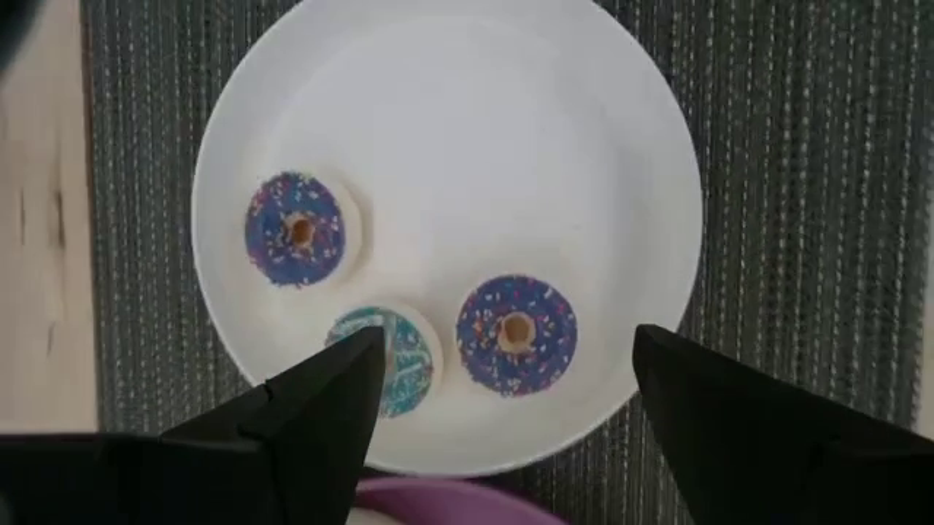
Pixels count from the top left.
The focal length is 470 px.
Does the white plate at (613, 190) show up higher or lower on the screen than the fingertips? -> higher
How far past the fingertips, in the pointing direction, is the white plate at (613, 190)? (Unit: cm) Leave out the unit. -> 9
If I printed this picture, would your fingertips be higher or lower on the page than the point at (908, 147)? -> lower
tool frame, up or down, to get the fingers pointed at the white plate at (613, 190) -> up
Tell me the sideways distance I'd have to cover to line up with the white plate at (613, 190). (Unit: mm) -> 46 right
